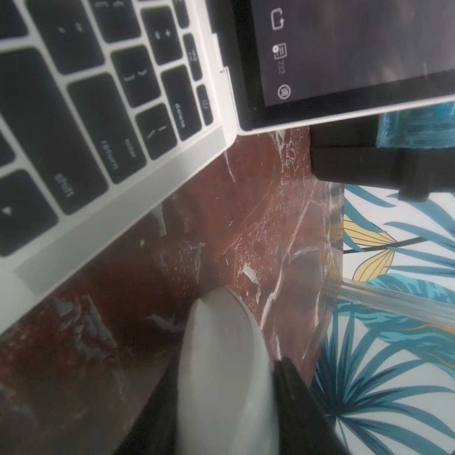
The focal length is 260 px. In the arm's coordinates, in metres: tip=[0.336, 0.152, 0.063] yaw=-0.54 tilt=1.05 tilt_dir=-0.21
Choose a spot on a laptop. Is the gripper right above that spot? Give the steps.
Laptop: pixel (50, 111)
Where the gripper would land: (141, 327)
Offset right in the image ≈ -0.035 m
Offset up in the image ≈ 0.083 m
Image right, in the arm's axes = (cos(yaw), sin(yaw)) = (cos(-0.54), sin(-0.54)) = (0.858, -0.514)
Image up, in the arm's axes = (-sin(yaw), cos(yaw)) = (0.514, 0.858)
Move = offset right · image right + offset up · image up = -0.035 · (0.858, -0.514) + 0.083 · (0.514, 0.858) = (0.013, 0.089) m
Target = tip + move = (0.336, 0.152) + (0.013, 0.089) = (0.349, 0.241) m
Distance to move = √(0.013² + 0.089²) = 0.090 m
Lined up (within 0.02 m)? 0.090 ≥ 0.02, so no
